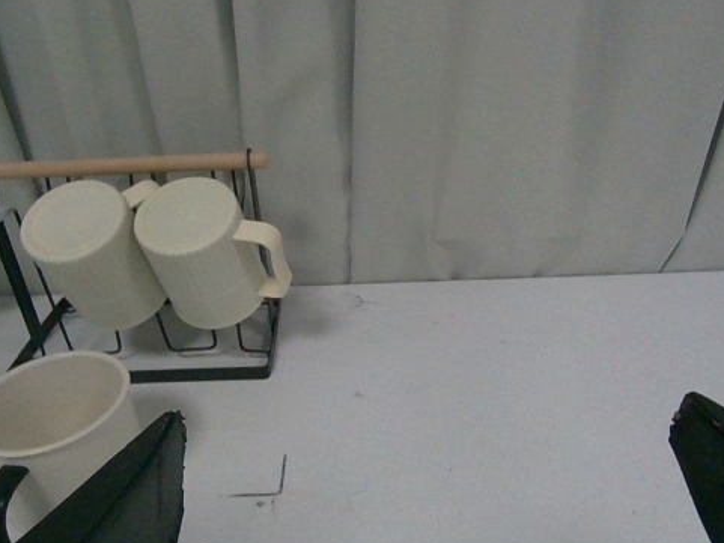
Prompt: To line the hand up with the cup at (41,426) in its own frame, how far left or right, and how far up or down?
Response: 22.3 cm left and 21.9 cm down

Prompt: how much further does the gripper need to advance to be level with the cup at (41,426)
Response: 22.5 cm

